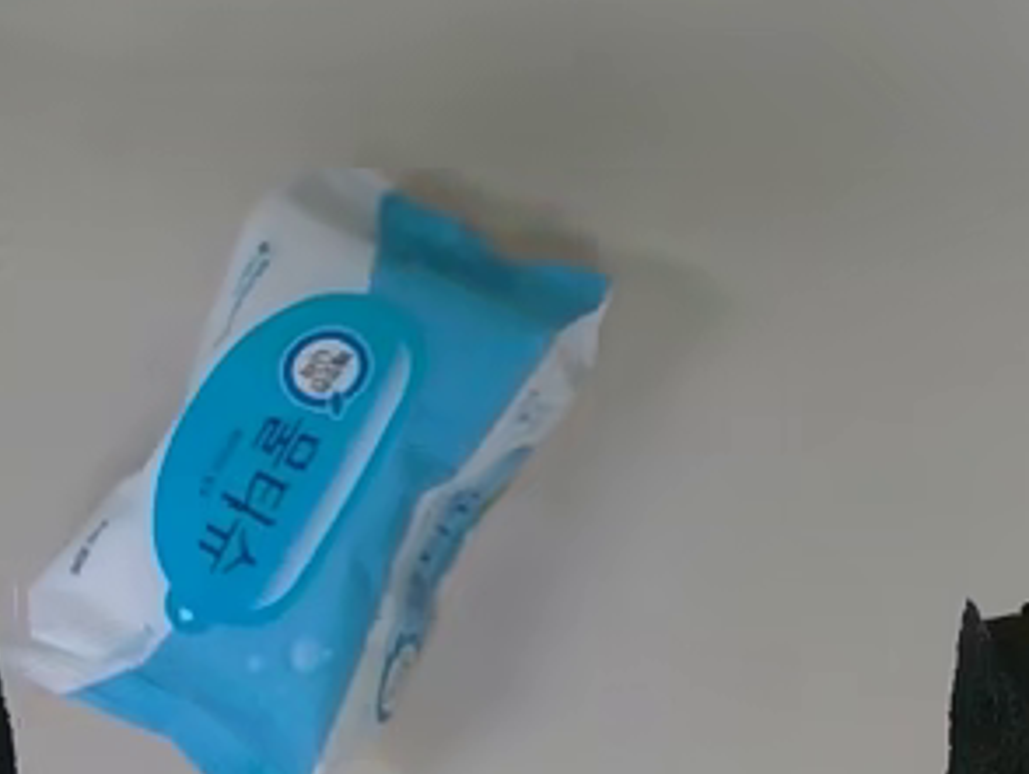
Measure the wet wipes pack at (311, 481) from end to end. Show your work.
Physical size ≈ 14.5 cm
Opposite edges: (162, 734), (464, 225)
Size in pixels = √((464 - 162)² + (734 - 225)²) = 592 px
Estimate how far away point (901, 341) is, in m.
0.350
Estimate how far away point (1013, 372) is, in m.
0.346
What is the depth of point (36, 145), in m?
0.377
